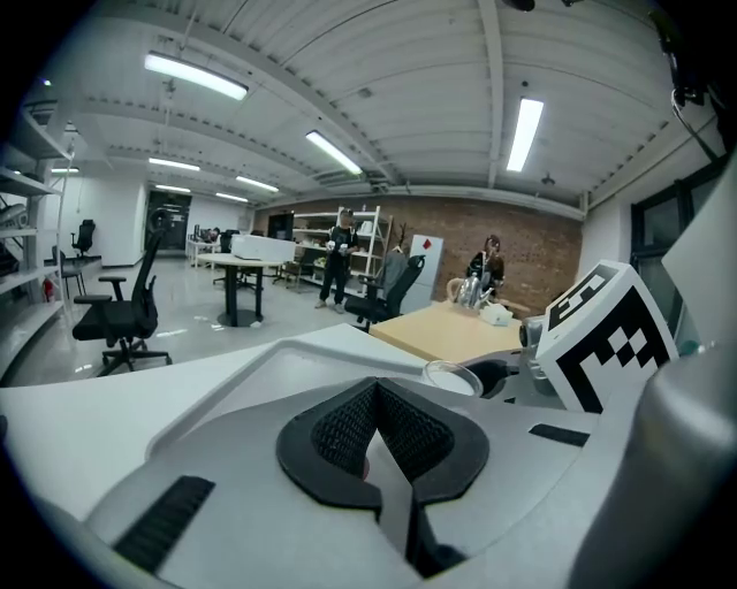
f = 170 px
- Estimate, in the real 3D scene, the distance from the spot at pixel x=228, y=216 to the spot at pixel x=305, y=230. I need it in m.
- about 3.31m
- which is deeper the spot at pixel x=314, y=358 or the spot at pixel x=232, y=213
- the spot at pixel x=232, y=213
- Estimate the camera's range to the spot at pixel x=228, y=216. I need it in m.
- about 4.62m
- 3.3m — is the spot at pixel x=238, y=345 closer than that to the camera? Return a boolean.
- true
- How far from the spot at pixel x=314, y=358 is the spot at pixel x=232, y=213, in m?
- about 7.04m
